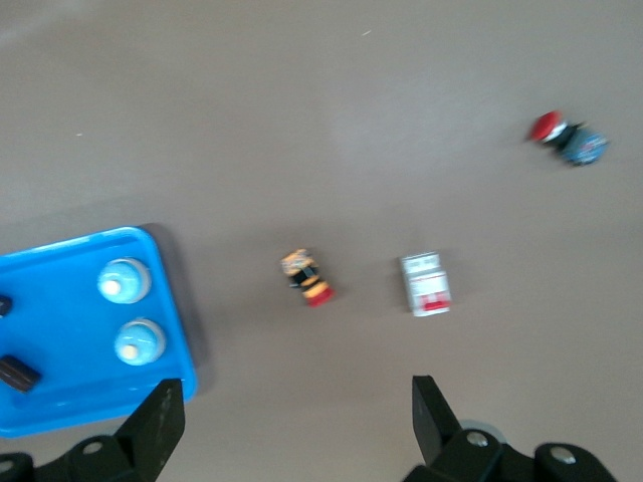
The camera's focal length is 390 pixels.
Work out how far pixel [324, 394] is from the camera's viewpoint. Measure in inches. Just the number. 22.5
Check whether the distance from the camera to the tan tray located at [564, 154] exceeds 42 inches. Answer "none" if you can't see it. none
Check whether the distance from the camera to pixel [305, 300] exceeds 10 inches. yes
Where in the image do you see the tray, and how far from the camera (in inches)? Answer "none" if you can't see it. [60, 301], 22.3 inches
